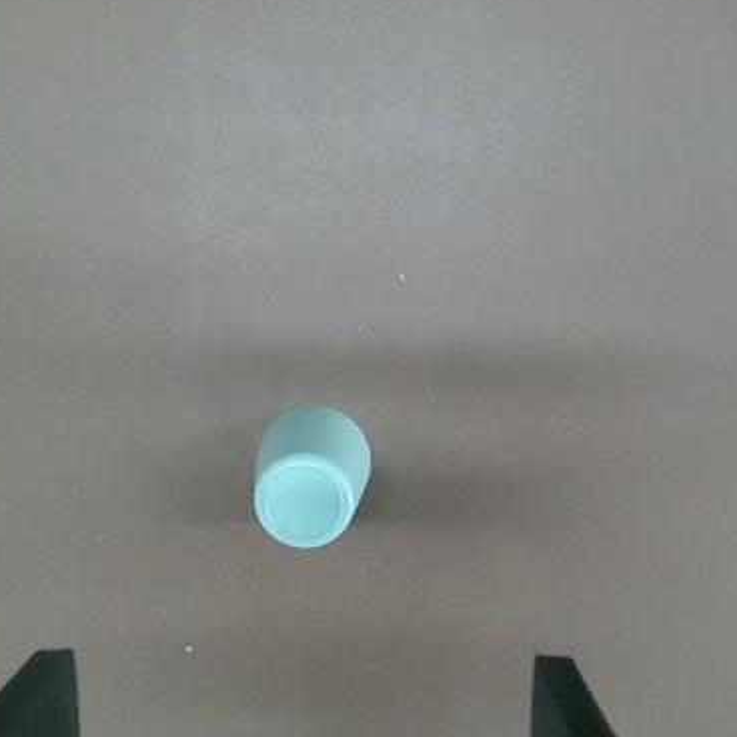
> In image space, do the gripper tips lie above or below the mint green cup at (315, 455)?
below
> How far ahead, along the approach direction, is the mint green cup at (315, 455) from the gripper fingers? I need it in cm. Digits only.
26.9
